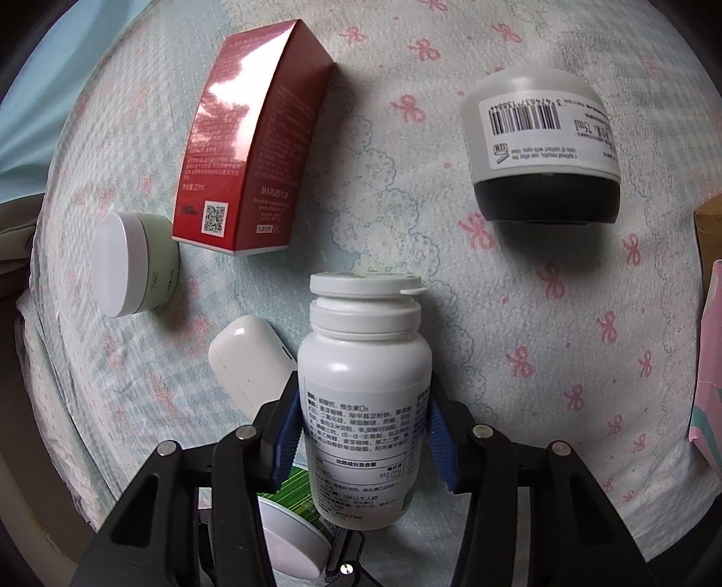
| Distance (the surface at (548, 365), the surface at (489, 223)) | 6.9 cm |
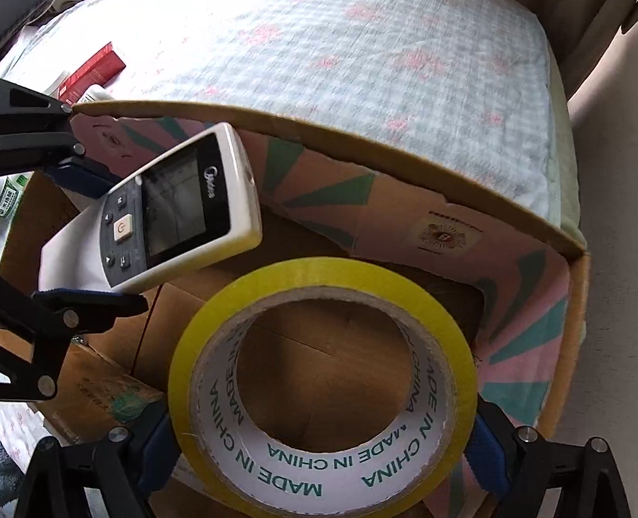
| Distance (the surface at (462, 225), the surface at (330, 498)) | 12.2 cm |
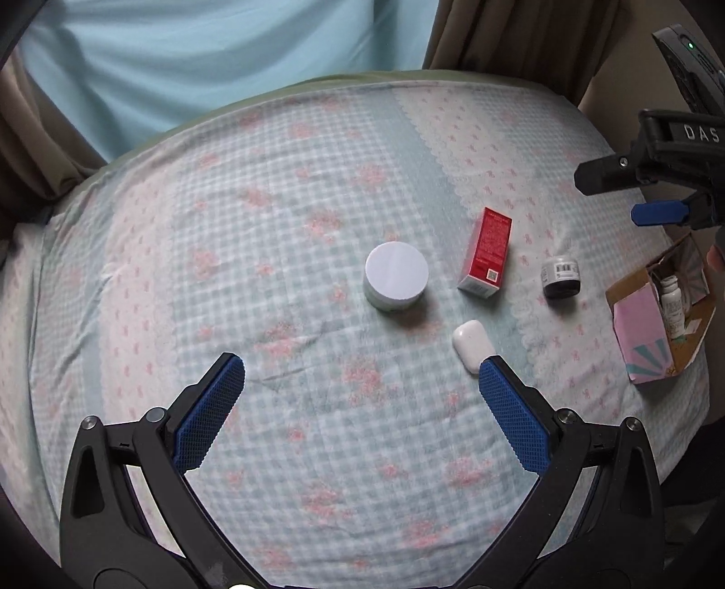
| Distance (the surface at (405, 489), the surface at (409, 242)) | 29.7 cm |
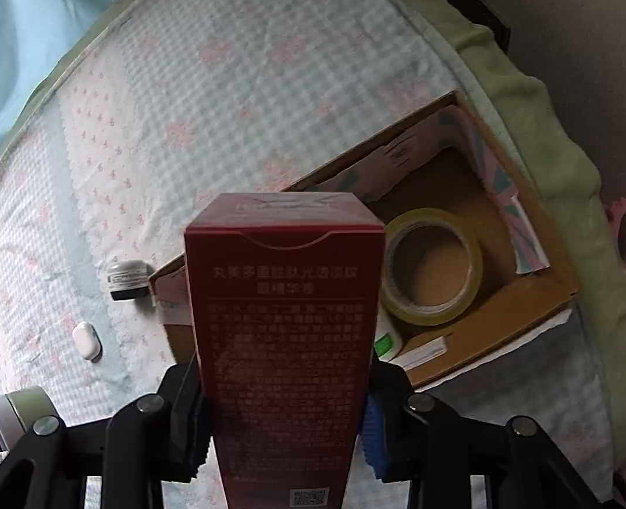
| Distance (the surface at (242, 462), the surface at (454, 308)) | 22.7 cm |
